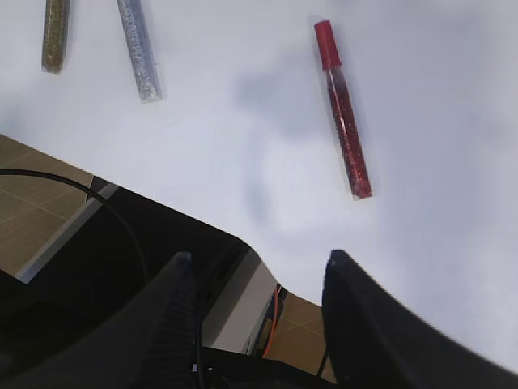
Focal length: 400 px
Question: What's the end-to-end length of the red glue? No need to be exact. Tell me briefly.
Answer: Roughly 13 centimetres.

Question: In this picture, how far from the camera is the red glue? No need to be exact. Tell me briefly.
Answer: Looks like 29 centimetres.

